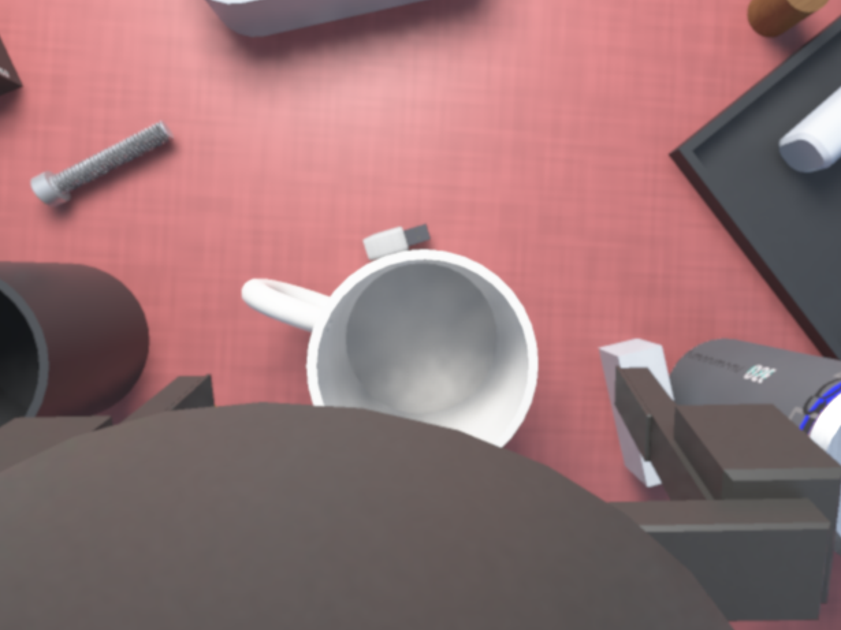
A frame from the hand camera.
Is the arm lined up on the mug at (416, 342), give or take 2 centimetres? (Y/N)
N

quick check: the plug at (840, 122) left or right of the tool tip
right

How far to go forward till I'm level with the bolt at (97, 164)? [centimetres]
about 16.2 centimetres

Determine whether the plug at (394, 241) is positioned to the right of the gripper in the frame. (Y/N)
N

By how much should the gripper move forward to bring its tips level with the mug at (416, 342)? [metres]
about 0.164 metres

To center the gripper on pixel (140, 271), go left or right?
left

